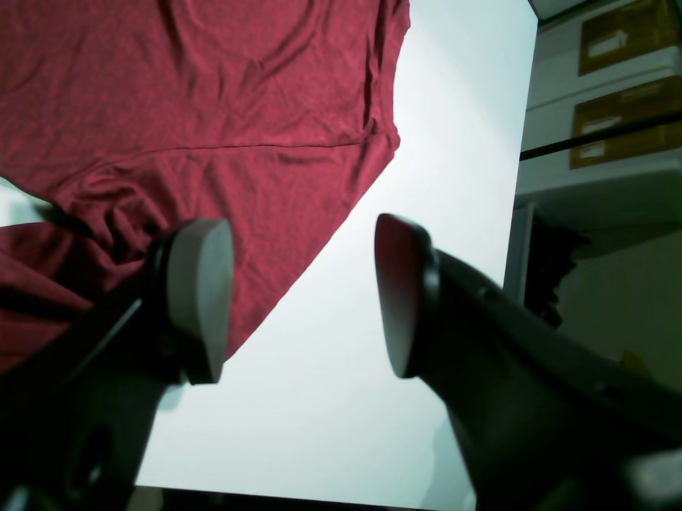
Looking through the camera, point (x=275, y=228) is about 30 cm away.
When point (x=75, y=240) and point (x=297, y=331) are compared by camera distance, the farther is point (x=297, y=331).
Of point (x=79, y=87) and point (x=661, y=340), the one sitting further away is point (x=661, y=340).
